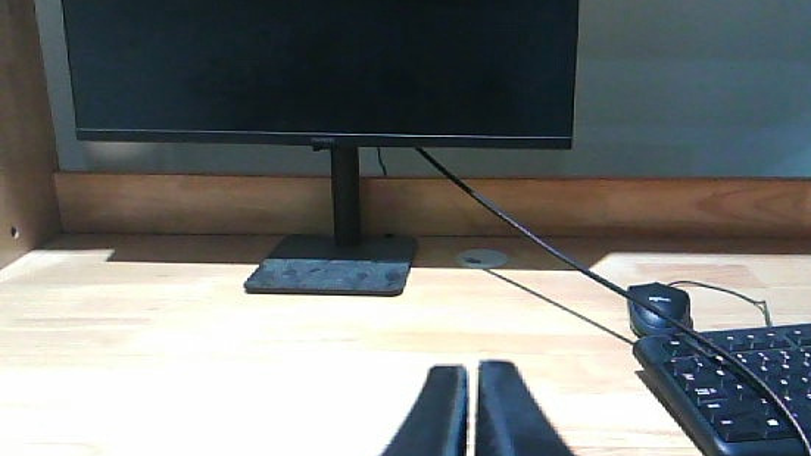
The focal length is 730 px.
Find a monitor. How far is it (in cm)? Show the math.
Pixel: (317, 15)
Edge pixels: (72, 100), (574, 100)
Apparent span = 574 − 72 = 502 px
Actual span ≈ 53.5 cm
Distance = focal length × actual span / apparent span = 730 × 53.5 / 502 = 77.8 cm
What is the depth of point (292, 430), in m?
0.553
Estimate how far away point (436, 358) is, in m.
0.661
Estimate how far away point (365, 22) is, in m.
0.768
